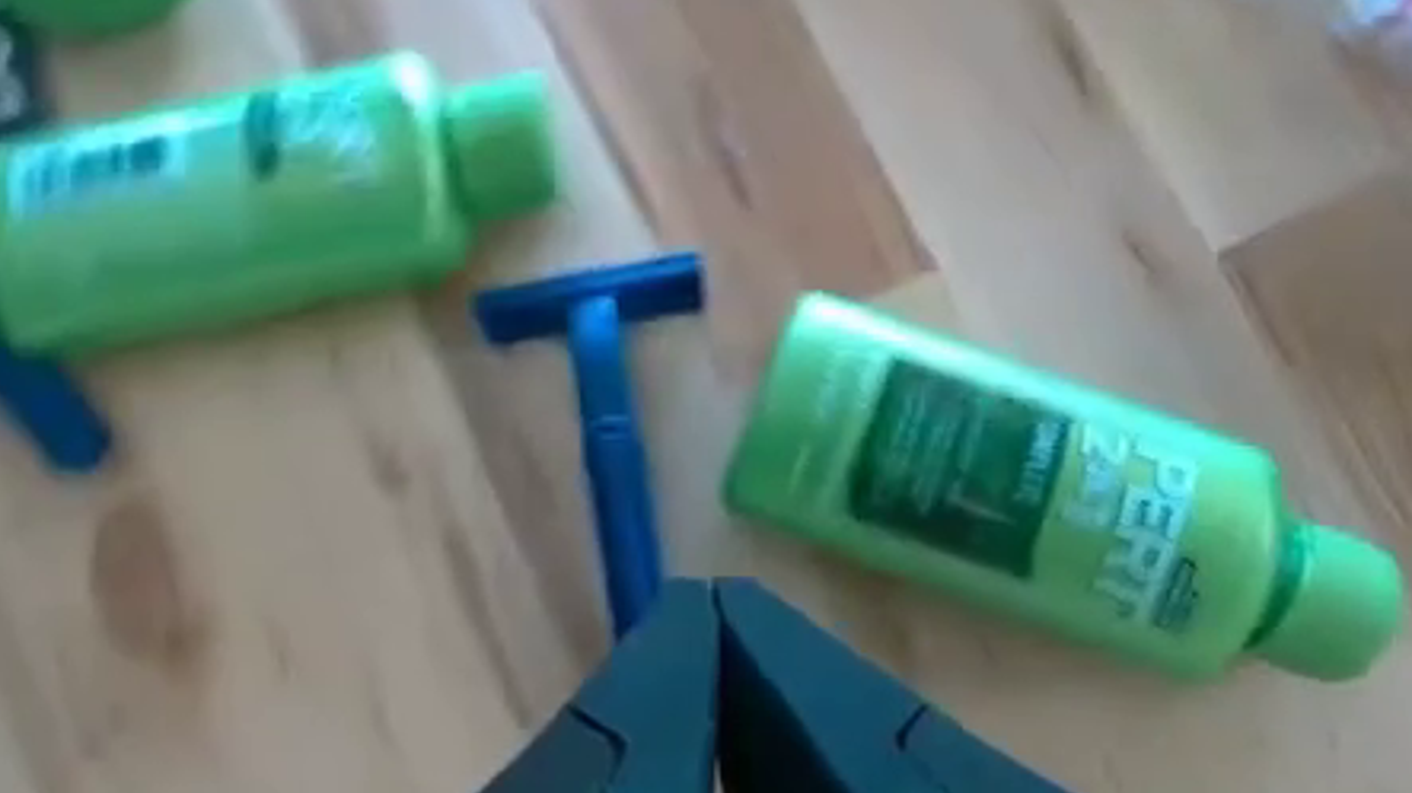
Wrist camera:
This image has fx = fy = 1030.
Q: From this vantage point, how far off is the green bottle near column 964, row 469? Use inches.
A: 5.9 inches
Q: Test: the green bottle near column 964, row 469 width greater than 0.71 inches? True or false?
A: True
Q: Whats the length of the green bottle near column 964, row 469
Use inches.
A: 3.8 inches
